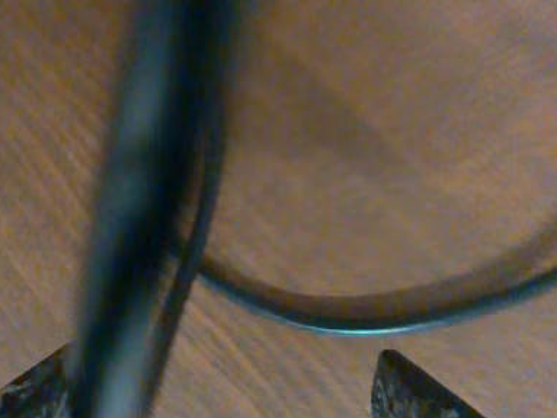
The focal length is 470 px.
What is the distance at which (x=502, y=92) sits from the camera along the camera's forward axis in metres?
0.17

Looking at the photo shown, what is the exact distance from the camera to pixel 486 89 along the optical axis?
17.3 cm

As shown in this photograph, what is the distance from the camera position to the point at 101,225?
0.586 ft

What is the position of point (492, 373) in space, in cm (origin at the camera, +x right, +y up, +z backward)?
(6.8, -5.3, -15.7)

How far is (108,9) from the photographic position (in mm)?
195

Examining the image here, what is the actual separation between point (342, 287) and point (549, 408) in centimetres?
7.3

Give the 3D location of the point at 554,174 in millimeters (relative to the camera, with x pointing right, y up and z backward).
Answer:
(93, 12, -166)

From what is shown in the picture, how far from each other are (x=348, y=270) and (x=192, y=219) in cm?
6.0

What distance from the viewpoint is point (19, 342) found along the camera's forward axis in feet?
0.57

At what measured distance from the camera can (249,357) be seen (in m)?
0.17

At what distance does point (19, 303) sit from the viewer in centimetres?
17.7

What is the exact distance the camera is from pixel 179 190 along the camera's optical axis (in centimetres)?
17.8

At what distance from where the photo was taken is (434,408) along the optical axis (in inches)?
2.86

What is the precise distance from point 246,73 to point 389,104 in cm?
5.5

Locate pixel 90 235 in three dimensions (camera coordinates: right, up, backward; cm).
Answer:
(-7.3, -1.0, -17.8)

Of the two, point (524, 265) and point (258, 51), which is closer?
point (524, 265)

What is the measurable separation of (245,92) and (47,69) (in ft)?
0.29

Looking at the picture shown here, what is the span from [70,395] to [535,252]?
14.8 cm
